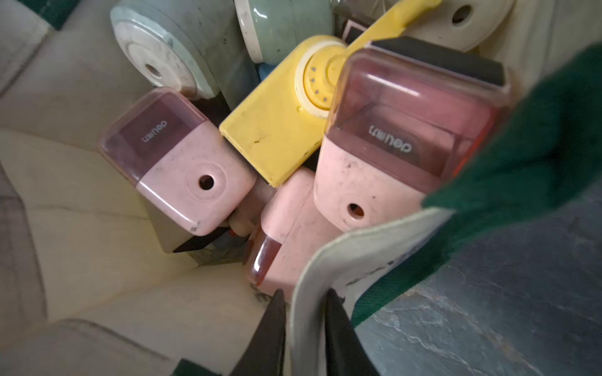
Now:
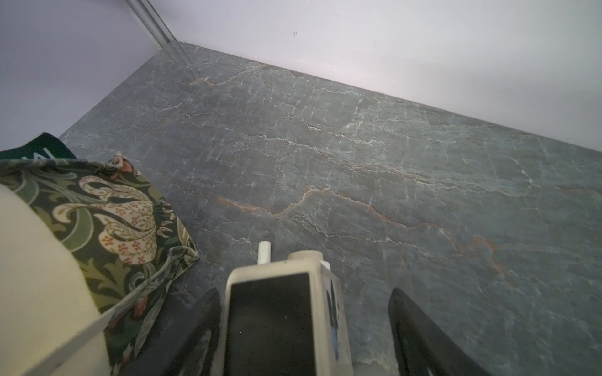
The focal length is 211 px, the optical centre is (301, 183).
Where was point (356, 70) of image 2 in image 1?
out of view
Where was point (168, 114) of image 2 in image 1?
out of view
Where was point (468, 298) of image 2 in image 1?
out of view
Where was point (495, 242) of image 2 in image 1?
out of view
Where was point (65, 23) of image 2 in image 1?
out of view
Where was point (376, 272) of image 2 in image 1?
out of view
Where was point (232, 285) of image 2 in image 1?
moved
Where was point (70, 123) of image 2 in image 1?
out of view
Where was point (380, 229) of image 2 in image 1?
out of view
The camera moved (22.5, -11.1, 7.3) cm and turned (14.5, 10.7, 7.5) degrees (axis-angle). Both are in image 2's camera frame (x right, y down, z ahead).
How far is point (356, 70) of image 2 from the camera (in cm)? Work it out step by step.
Same point in image 1: out of view, so can't triangulate
Depth ≈ 24.9 cm
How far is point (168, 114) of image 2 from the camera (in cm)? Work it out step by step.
Same point in image 1: out of view, so can't triangulate
Depth ≈ 33.1 cm
